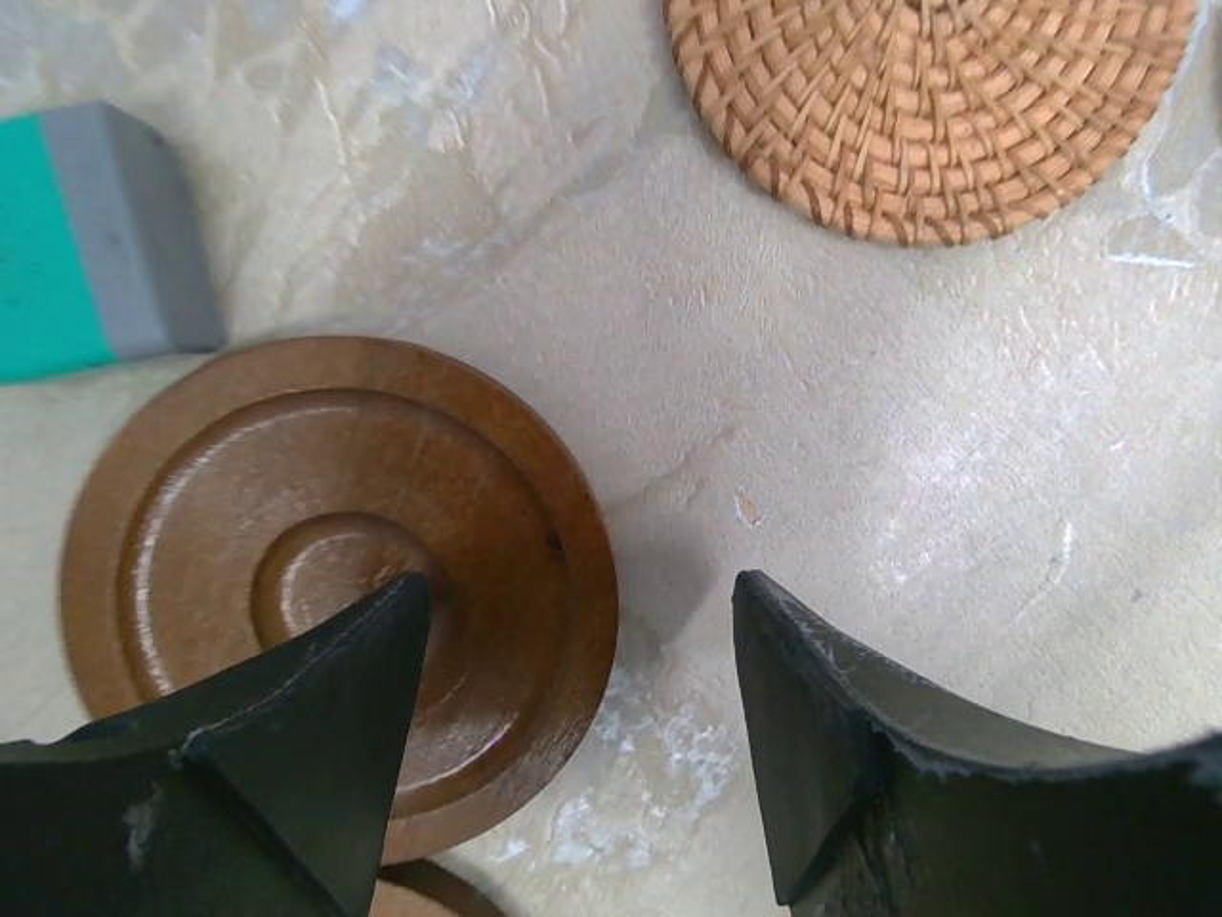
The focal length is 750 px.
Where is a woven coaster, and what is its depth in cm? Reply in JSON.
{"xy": [936, 98], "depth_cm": 14.7}
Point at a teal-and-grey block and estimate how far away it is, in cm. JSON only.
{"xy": [96, 237], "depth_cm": 12.5}
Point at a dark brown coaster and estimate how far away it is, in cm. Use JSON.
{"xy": [327, 554], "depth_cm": 15.1}
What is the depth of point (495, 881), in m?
0.169
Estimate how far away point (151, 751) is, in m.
0.063
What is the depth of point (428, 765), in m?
0.155
